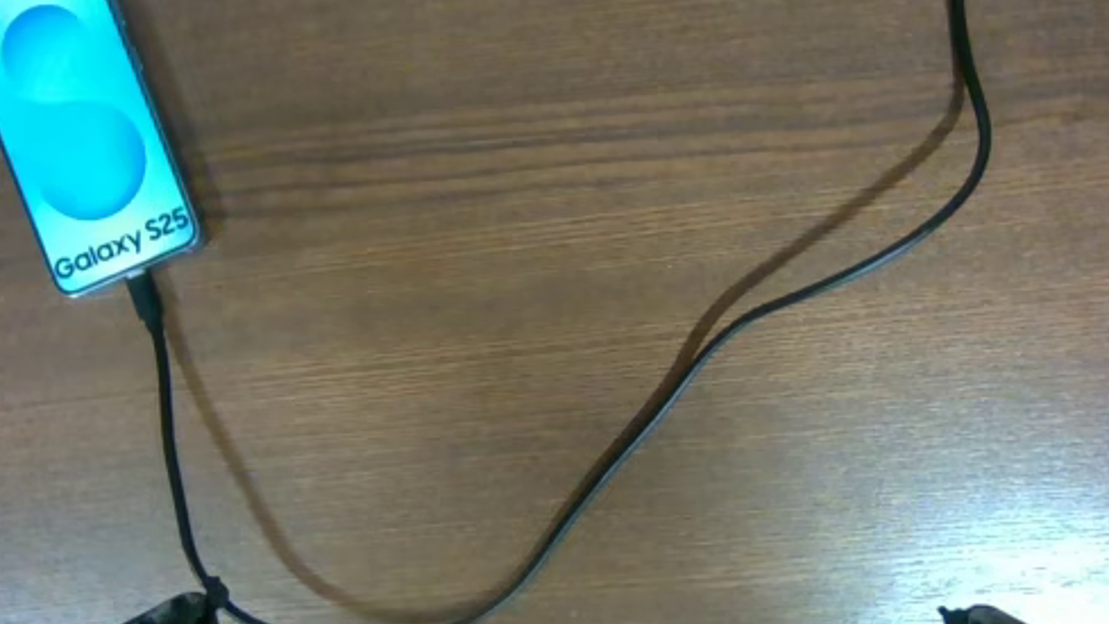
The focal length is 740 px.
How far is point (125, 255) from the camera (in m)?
0.315
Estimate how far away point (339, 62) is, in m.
0.319
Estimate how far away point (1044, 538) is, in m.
0.305
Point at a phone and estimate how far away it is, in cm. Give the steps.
Location: (32, 10)
Edge pixels: (1, 141), (143, 86)
Size in the image = sqrt((143 - 1)^2 + (141 - 86)^2) = 152 px
Real size: about 6.8 cm
Distance = focal length * real size / size in the image = 740 * 6.8 / 152 = 33.1 cm
